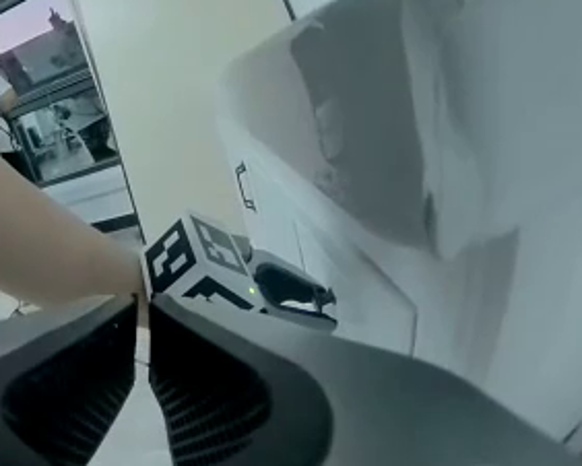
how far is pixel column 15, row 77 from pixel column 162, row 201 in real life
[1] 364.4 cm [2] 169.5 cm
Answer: [2]
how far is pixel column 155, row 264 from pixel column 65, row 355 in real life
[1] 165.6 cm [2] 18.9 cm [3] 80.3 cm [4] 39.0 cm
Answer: [2]
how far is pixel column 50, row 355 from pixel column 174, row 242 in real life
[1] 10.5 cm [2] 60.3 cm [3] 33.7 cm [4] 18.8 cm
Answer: [4]
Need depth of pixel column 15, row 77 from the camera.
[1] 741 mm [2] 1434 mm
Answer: [2]
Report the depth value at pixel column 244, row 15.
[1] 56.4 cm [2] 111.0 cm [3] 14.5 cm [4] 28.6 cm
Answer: [2]
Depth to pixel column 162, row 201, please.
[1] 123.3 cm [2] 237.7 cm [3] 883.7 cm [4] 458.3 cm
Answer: [1]
